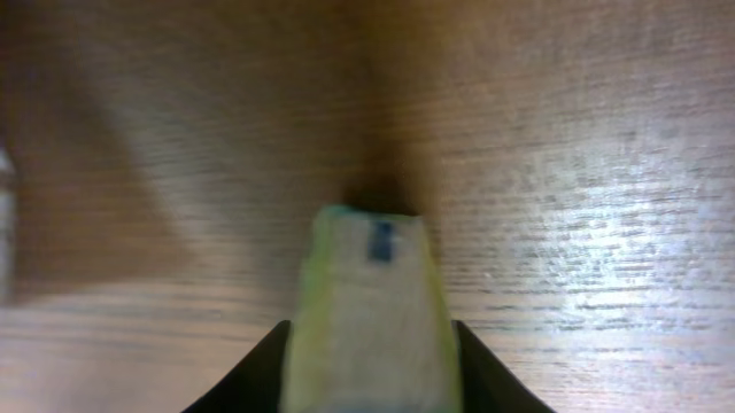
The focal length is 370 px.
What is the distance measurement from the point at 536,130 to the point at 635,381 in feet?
0.30

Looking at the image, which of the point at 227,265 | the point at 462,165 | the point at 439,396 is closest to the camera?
the point at 439,396

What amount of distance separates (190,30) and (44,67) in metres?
0.04

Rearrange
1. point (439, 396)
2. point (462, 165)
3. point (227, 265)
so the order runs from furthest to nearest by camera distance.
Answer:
point (227, 265)
point (462, 165)
point (439, 396)

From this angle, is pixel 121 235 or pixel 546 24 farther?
pixel 121 235

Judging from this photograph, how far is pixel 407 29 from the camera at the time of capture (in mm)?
73

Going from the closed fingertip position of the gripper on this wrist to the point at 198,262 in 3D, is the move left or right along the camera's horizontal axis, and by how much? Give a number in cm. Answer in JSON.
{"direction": "left", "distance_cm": 5.3}

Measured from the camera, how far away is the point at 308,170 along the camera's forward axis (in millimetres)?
93

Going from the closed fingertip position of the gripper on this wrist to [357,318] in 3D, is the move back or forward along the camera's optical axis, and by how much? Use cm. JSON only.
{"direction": "back", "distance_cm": 2.4}

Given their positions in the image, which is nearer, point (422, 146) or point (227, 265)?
point (422, 146)

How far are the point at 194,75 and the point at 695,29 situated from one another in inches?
3.90

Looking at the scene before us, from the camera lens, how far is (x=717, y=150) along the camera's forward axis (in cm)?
7.5

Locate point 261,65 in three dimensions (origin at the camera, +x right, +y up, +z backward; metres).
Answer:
(-0.023, 0.031, -0.081)

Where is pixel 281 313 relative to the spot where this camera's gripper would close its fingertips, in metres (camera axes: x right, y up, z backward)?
(-0.027, -0.001, -0.029)

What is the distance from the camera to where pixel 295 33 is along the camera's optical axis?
0.251 feet

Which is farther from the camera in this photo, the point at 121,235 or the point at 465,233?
the point at 121,235

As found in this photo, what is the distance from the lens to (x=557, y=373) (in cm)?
11.7

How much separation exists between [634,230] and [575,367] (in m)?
0.05

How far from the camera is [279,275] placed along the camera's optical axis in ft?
0.38

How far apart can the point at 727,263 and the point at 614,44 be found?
0.06 m

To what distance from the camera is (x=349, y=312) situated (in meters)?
0.07

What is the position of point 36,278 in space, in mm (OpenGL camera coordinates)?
(-123, -28, -139)

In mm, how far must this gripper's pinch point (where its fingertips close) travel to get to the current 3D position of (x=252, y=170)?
52

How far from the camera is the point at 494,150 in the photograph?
0.271ft

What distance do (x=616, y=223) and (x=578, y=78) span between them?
0.120 ft

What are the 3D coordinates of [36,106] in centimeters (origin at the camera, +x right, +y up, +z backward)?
(-8.6, 2.6, -9.7)

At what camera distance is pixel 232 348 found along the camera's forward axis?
140 mm
